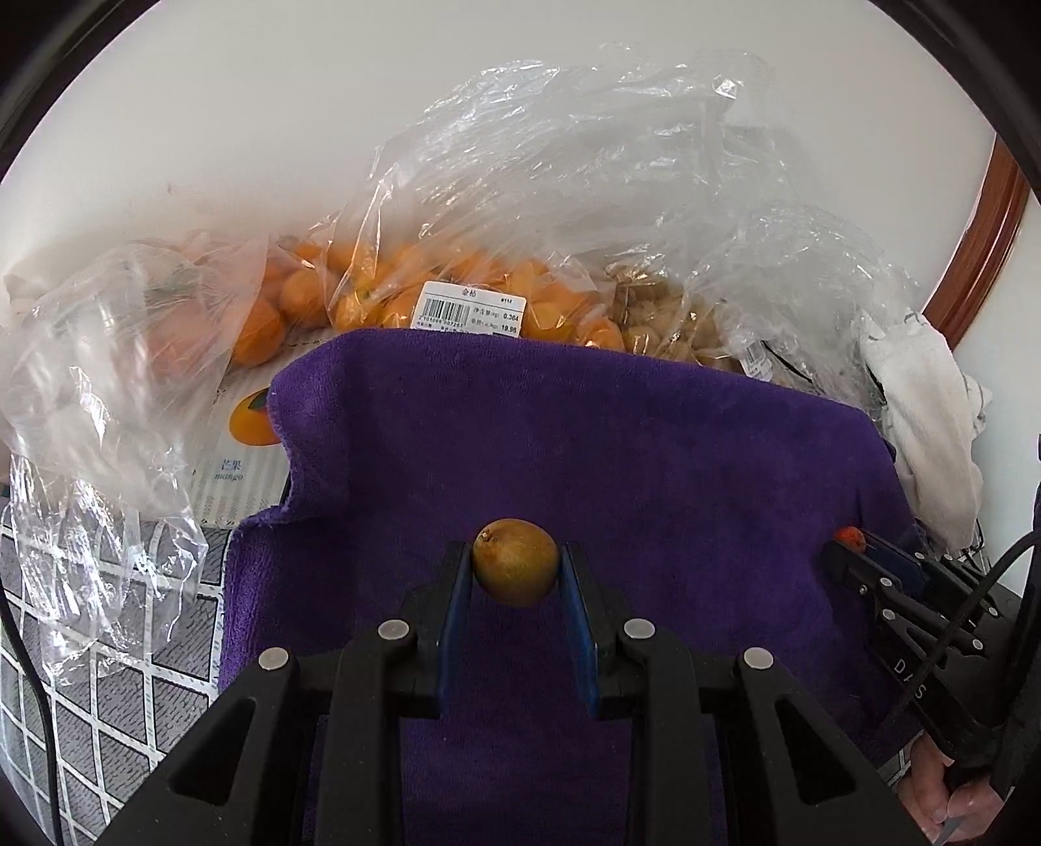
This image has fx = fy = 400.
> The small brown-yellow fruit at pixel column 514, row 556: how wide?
Something like 2.4 cm.
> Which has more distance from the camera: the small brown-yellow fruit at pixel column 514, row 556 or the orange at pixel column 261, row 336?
The orange is further.
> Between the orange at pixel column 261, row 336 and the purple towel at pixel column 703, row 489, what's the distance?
About 24.6 cm apart.
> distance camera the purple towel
Estimated at 17.9 cm.
